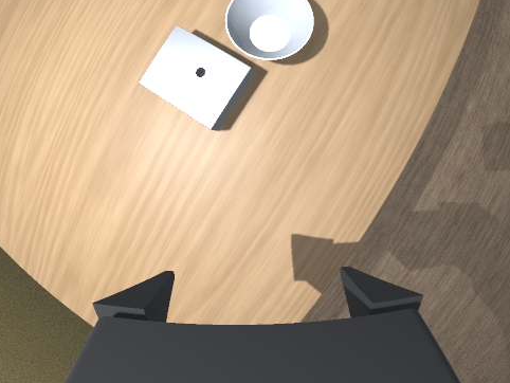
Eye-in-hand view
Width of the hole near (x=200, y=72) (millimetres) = 10
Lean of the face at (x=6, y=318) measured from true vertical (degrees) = 0
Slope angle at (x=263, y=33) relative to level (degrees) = 0
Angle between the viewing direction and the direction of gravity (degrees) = 10
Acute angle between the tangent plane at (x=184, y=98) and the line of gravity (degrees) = 90
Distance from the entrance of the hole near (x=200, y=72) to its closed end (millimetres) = 18
